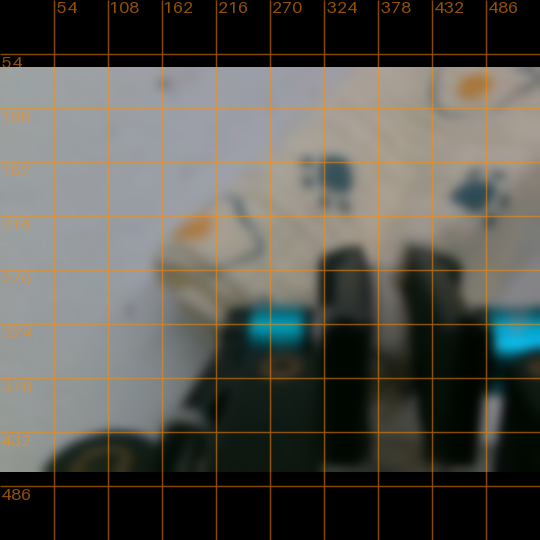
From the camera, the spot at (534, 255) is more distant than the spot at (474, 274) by 0.022m.
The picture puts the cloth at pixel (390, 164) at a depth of 0.124m.
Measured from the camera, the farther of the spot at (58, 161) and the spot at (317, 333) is the spot at (58, 161).
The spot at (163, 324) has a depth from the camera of 0.132m.
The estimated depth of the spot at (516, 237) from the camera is 0.125m.
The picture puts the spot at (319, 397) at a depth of 0.063m.
